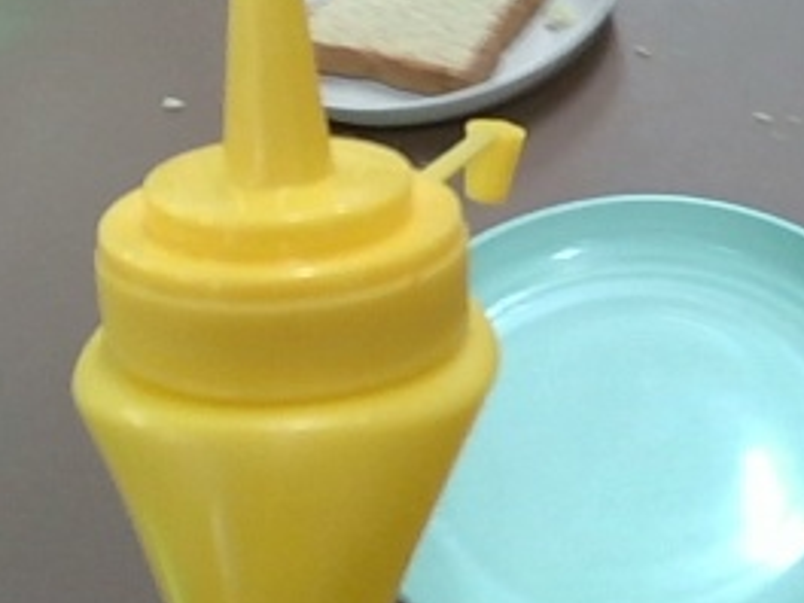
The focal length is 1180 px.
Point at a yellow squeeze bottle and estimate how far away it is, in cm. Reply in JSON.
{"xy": [287, 363], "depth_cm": 10.5}
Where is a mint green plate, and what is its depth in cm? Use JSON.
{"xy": [701, 470], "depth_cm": 39.4}
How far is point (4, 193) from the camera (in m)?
0.597
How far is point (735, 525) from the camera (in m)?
0.378
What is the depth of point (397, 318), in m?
0.107
